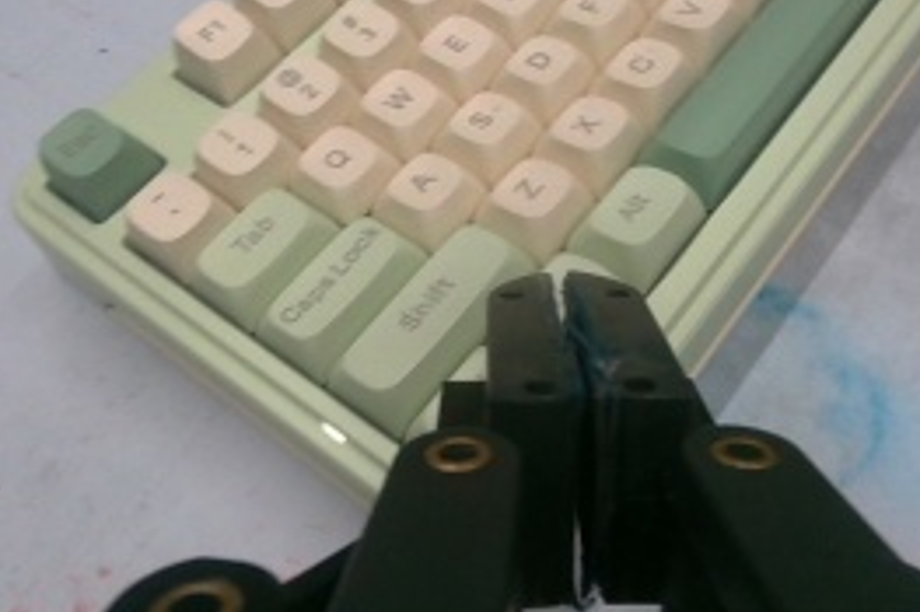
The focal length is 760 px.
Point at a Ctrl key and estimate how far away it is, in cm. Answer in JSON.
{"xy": [99, 159], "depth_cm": 15.3}
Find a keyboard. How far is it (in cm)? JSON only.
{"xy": [397, 134], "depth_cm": 15.4}
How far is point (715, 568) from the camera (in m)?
0.070
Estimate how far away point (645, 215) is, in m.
0.138
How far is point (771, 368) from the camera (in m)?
0.151
